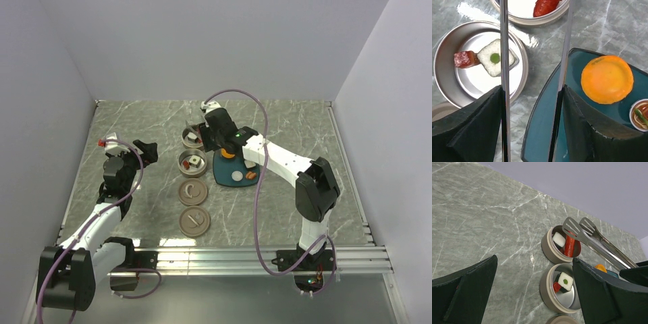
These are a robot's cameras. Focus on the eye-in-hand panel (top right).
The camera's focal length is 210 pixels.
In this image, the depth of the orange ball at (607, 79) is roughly 25.6 centimeters.
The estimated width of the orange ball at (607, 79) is 6.3 centimeters.
